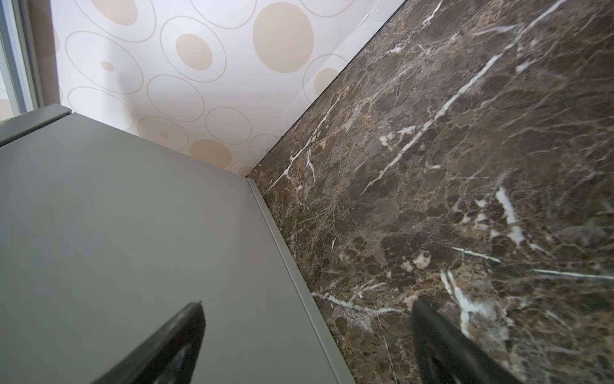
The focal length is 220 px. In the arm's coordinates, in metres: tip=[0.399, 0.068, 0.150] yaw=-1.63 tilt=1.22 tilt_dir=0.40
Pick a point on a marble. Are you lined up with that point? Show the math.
Marble: pixel (436, 184)
Where the gripper would land, going straight down: (437, 317)
Error right in the picture ≈ 0.030 m
Error up in the picture ≈ 0.101 m
Picture right, in the arm's axes = (cos(yaw), sin(yaw)) = (cos(-1.63), sin(-1.63)) = (-0.059, -0.998)
Picture up, in the arm's axes = (-sin(yaw), cos(yaw)) = (0.998, -0.059)
Move = error right * picture right + error up * picture up = 0.030 * (-0.059, -0.998) + 0.101 * (0.998, -0.059) = (0.099, -0.036) m
New position = tip + move = (0.399, 0.068) + (0.099, -0.036) = (0.498, 0.032) m
Length of the move = sqrt(0.099^2 + (-0.036)^2) = 0.105 m
Lined up (within 0.02 m)? 0.105 >= 0.02, so no
